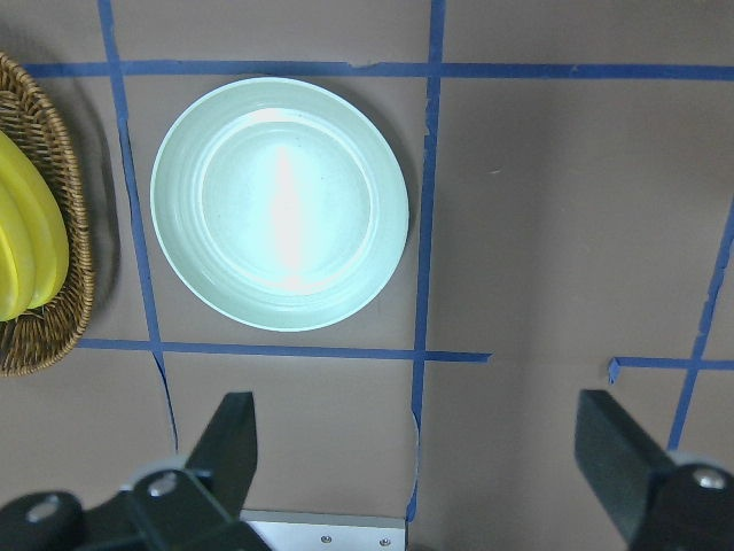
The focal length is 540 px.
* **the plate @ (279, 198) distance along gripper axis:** 275 mm
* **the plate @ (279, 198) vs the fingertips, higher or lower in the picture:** higher
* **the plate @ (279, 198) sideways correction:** left 93 mm
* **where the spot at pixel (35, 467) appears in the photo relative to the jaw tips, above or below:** below
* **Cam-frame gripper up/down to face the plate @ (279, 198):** up
